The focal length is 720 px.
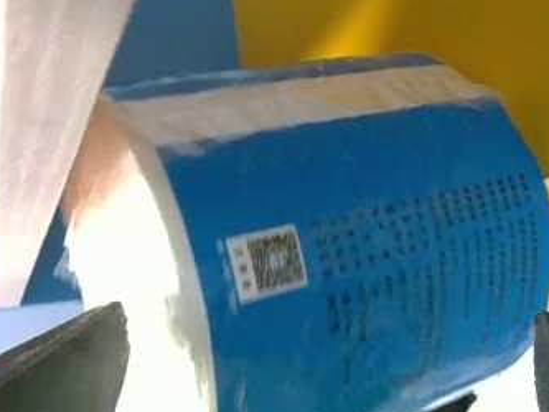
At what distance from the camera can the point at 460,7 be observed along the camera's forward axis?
0.214 m

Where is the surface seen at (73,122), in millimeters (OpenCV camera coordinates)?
(-27, -11, 102)

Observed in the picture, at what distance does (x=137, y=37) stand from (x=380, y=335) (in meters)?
0.261

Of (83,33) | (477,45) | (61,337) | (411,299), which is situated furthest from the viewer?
(477,45)

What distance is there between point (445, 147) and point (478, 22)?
5.8cm

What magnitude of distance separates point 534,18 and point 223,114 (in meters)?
0.089

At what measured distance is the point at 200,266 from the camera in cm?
13.8

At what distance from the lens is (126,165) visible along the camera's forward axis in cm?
14.8

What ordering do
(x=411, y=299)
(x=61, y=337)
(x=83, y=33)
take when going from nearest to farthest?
(x=83, y=33) < (x=61, y=337) < (x=411, y=299)

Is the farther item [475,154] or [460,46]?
[460,46]

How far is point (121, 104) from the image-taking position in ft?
0.504

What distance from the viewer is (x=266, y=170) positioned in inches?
5.86

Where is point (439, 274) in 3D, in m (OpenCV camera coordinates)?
(0.038, 0.016, 0.160)

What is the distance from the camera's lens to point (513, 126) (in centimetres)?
18.3

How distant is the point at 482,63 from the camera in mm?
206

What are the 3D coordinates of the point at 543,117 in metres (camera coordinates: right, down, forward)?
(0.071, -0.023, 0.183)

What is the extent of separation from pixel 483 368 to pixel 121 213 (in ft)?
0.315

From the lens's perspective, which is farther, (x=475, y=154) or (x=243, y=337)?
(x=475, y=154)

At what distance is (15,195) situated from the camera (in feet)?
0.442

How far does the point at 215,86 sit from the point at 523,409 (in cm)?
34.9

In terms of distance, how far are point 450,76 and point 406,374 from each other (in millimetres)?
84

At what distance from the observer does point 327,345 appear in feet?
0.490

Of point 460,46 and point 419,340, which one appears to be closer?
point 419,340
